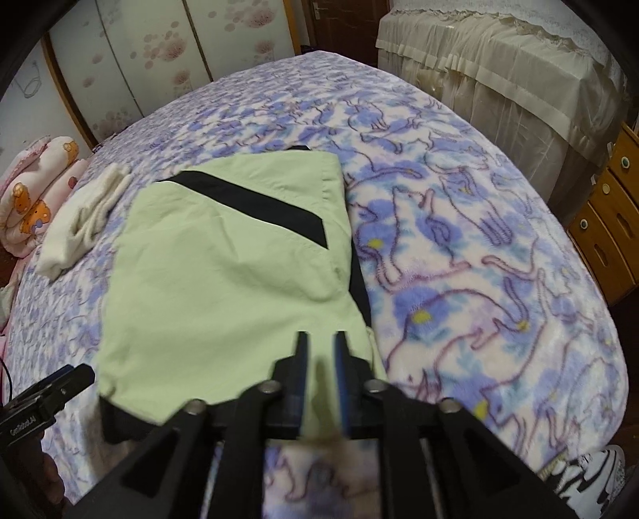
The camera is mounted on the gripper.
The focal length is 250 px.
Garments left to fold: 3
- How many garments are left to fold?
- There are 3 garments left to fold.
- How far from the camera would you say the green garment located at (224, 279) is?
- 19.2 cm
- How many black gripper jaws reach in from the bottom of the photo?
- Two jaws
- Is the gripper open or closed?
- The gripper is open.
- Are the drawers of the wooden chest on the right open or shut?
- The drawers are shut.
